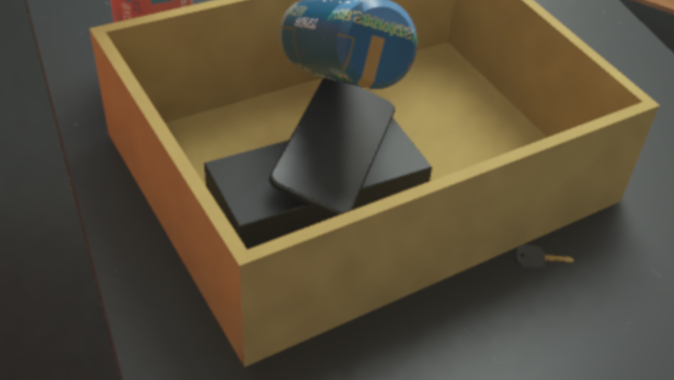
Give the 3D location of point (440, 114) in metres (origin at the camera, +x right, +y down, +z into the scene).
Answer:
(0.108, -0.079, 0.895)

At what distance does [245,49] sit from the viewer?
85.2 centimetres

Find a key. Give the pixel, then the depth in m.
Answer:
(536, 256), 0.759 m

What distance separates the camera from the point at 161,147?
26.54 inches

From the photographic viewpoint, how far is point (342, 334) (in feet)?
2.280

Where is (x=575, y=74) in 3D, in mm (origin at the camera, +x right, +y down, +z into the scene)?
(228, -111, 808)

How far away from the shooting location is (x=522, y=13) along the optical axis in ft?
2.795

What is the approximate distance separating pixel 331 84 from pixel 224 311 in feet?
0.816

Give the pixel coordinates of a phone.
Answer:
(332, 147)

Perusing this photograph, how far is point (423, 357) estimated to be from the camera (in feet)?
2.237

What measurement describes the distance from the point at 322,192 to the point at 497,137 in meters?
0.240

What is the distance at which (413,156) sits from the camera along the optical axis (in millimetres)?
776

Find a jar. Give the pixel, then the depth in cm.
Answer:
[349, 39], 67.6 cm

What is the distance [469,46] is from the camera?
954mm

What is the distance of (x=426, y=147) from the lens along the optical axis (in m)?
0.857

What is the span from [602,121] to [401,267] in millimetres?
213
